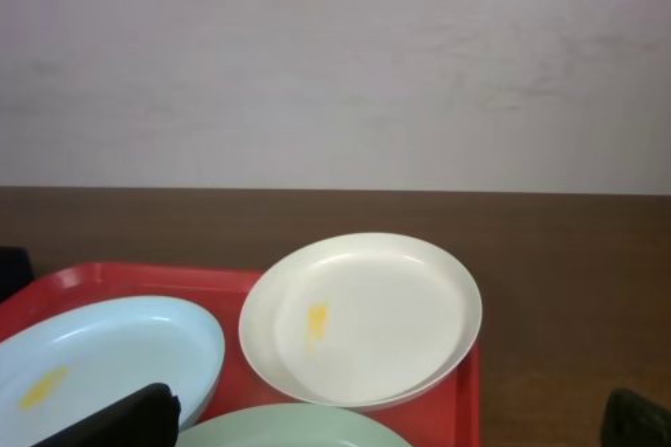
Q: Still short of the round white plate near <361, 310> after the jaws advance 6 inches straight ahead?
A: yep
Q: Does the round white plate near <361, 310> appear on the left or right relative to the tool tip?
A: left
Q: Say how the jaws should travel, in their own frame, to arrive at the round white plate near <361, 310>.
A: left: 0.9 inches, down: 5.2 inches, forward: 9.5 inches
